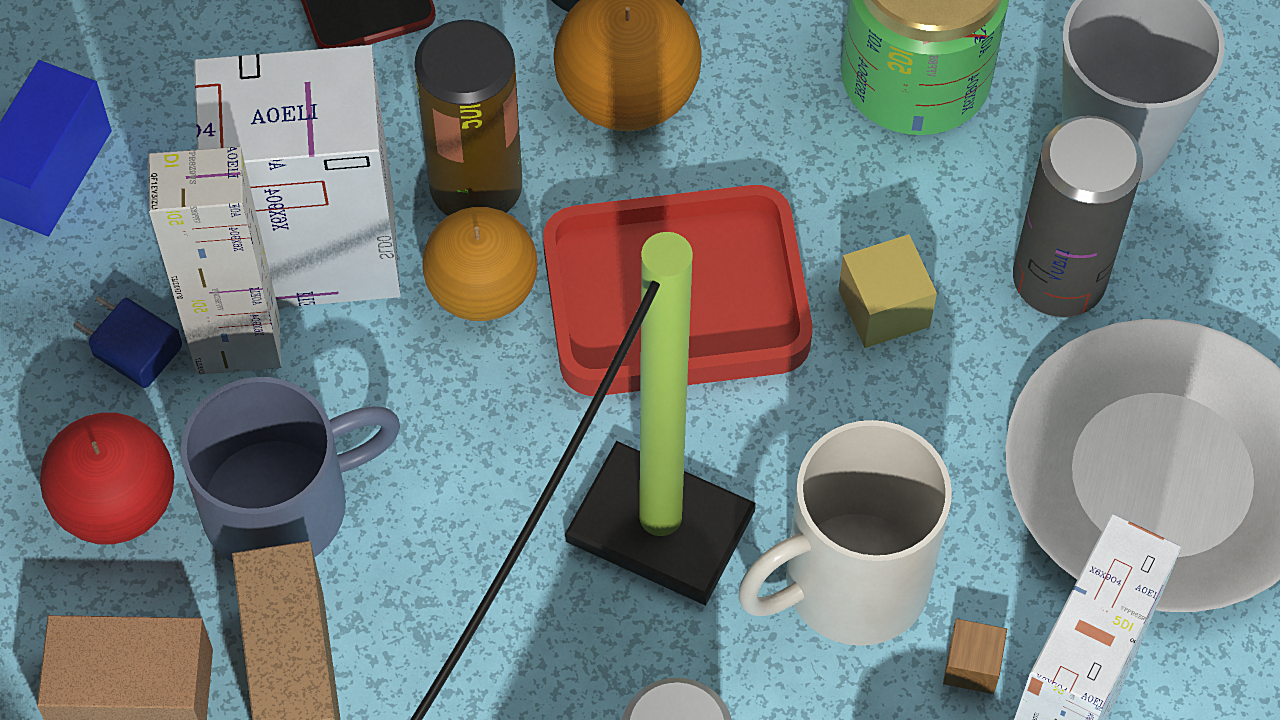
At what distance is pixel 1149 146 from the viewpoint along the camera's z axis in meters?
1.598

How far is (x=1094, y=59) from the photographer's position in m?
1.638

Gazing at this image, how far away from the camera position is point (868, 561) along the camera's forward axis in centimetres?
142.0

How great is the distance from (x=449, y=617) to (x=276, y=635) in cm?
11.5

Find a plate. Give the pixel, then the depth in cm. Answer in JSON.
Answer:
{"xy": [1155, 454], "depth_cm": 156.6}

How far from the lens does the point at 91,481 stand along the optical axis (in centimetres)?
149.3

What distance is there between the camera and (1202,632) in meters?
1.523

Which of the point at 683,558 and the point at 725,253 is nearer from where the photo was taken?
the point at 683,558

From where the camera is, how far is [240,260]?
4.863 feet

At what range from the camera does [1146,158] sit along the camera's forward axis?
1614mm

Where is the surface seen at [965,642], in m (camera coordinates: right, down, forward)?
(0.168, 0.146, 1.491)

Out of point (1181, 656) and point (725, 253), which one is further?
point (725, 253)

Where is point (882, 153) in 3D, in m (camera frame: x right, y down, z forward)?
(0.139, -0.118, 1.657)

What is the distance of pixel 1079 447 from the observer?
156.8 centimetres

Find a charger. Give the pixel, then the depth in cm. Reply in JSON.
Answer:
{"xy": [133, 341], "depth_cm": 157.5}

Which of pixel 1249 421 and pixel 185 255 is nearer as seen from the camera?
pixel 185 255

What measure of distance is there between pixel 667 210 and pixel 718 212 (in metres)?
0.031

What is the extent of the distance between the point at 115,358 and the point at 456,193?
0.680 feet
